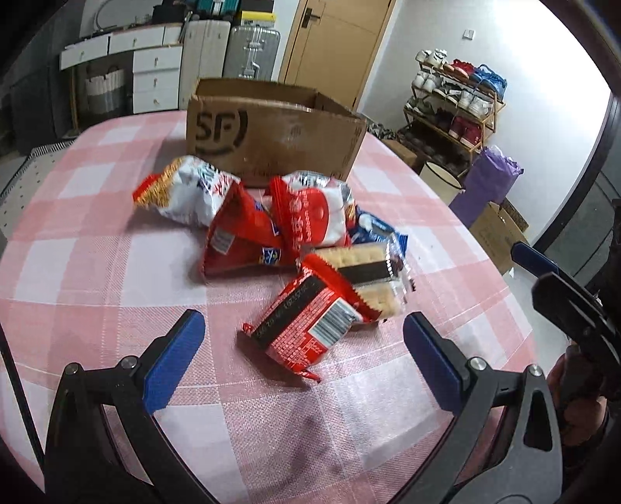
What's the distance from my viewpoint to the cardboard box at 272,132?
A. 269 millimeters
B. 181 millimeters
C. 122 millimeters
A
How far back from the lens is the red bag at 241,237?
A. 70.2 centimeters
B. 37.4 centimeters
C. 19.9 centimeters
C
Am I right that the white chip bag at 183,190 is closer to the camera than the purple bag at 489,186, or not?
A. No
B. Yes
B
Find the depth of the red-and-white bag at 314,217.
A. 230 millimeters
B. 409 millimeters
A
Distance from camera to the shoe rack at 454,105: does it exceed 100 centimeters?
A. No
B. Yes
B
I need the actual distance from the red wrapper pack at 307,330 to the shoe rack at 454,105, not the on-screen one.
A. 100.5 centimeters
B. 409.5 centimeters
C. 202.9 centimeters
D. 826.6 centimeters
C
